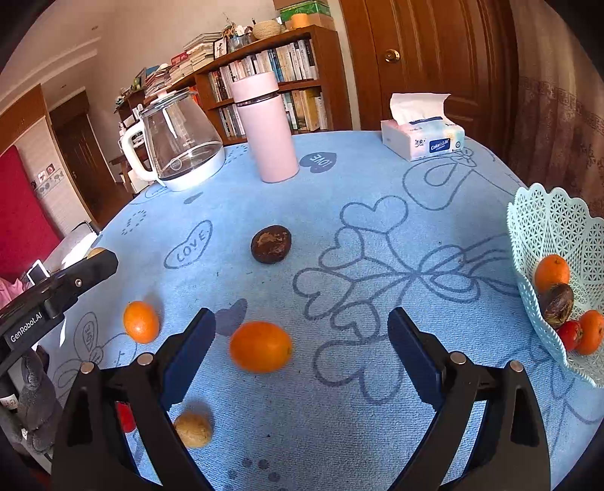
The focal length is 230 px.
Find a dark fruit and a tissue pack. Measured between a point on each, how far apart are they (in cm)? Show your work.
Dark fruit: at (271, 244), depth ≈ 20.7 cm
Tissue pack: at (430, 135), depth ≈ 28.3 cm
Gap across the image ≈ 28.1 cm
Depth gap = 28.3 - 20.7 = 7.6 cm
Straight-line distance = sqrt(gap across the image^2 + depth gap^2) = sqrt(28.1^2 + 7.6^2) = 29.1 cm
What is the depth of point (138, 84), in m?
1.456
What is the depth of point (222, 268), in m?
0.226
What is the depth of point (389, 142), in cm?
34.6
